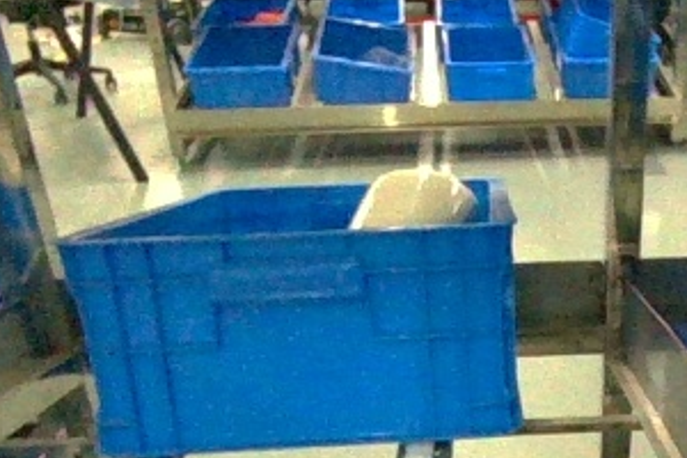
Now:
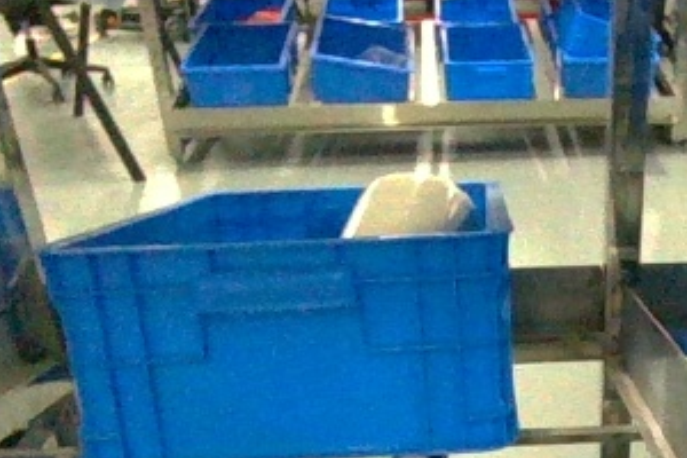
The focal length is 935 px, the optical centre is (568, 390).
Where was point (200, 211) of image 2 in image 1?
[209, 206]
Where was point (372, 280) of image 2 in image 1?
[380, 270]
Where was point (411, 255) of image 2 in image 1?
[417, 246]
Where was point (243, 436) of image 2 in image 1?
[254, 422]
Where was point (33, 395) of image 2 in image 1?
[45, 387]
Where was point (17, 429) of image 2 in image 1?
[29, 420]
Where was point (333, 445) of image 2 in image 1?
[341, 431]
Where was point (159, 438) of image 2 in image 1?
[173, 424]
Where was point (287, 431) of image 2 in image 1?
[297, 418]
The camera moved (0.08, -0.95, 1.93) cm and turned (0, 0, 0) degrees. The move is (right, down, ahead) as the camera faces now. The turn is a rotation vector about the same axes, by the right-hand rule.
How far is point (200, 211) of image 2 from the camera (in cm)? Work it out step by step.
In image 1: (209, 206)
Lens distortion: small
Without the rotation = (209, 206) rotated by (0, 0, 0) degrees = (209, 206)
Shift in x = 209 - 200 = 9 px, too small to triangulate
Depth ≈ 95.6 cm
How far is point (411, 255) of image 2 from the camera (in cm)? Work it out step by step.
In image 1: (417, 246)
Lens distortion: small
Without the rotation = (417, 246) rotated by (0, 0, 0) degrees = (417, 246)
Shift in y = 246 - 255 = -9 px, too small to triangulate
Depth ≈ 62.4 cm
